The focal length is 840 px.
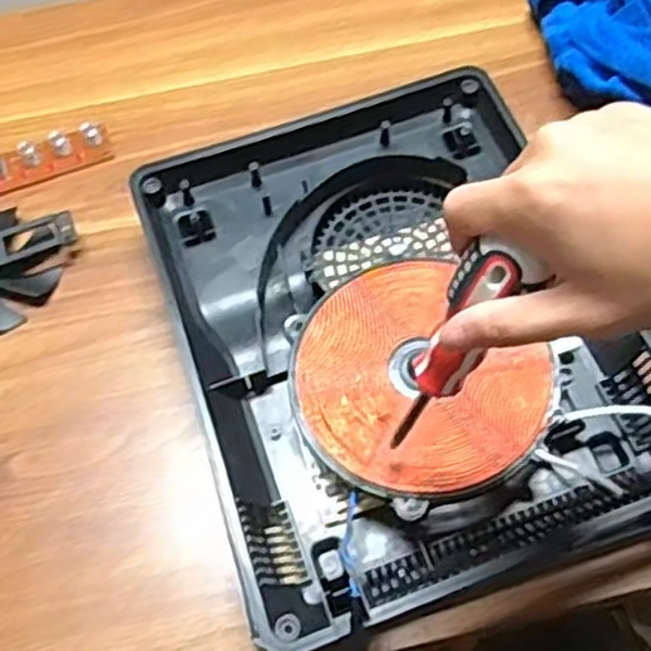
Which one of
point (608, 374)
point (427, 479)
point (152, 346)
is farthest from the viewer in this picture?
point (152, 346)

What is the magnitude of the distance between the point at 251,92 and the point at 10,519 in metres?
0.38

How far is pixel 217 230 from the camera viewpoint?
23.38 inches

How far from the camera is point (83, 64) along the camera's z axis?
722 mm

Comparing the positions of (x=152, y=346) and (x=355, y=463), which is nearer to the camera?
(x=355, y=463)

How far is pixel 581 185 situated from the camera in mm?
284

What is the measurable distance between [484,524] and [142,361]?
253 millimetres

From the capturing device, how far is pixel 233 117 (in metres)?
0.69

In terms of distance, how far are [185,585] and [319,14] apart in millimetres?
486

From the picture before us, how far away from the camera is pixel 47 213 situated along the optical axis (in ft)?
2.13

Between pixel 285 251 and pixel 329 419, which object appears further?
pixel 285 251

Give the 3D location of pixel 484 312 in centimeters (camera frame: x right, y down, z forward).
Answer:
(6.1, -0.5, 32.2)

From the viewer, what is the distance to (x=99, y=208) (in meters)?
0.65

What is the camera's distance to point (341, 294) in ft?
1.76

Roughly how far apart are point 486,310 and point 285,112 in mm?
412

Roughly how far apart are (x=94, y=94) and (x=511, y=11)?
0.37 meters

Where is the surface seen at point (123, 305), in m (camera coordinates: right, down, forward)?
(-0.144, -0.015, 0.607)

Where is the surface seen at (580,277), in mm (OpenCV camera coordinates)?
(90, -17, 295)

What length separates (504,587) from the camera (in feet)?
1.64

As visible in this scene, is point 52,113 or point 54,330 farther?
point 52,113

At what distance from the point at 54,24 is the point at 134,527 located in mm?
464

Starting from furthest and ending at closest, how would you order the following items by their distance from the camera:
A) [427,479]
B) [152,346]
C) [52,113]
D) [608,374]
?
[52,113]
[152,346]
[608,374]
[427,479]

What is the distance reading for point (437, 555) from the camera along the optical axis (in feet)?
1.62
